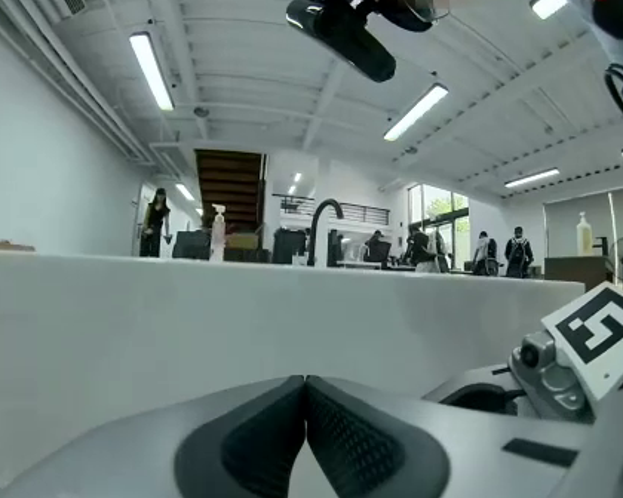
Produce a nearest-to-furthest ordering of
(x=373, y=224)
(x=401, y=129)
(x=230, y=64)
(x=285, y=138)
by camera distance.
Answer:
(x=230, y=64) < (x=401, y=129) < (x=285, y=138) < (x=373, y=224)

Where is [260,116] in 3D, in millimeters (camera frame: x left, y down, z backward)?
(758, -2037, -3094)

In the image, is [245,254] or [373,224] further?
[373,224]

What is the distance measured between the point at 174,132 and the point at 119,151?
1060 millimetres

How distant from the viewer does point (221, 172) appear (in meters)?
4.132

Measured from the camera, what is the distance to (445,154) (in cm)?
366.9

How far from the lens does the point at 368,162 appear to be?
4043 millimetres

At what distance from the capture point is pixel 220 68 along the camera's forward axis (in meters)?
2.130

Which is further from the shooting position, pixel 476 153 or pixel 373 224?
pixel 373 224

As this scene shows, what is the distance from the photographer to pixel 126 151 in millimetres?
3098

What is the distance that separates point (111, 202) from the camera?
117.48 inches

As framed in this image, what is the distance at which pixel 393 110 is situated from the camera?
2.803 metres

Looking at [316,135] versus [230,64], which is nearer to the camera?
[230,64]

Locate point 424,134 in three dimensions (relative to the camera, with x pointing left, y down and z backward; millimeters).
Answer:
(-1842, -1876, -3233)

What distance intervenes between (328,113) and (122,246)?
167.15 inches

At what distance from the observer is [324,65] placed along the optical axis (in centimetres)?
216.3

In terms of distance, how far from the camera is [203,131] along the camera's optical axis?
3.070m

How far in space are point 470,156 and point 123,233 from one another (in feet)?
21.789

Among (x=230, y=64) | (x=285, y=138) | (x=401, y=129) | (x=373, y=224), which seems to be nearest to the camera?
(x=230, y=64)

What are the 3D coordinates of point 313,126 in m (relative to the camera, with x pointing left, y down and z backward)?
(-0.044, -1.799, -3.068)

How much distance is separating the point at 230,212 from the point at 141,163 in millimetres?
2133

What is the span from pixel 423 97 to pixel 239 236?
3.018 meters

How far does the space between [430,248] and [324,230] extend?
183.1cm
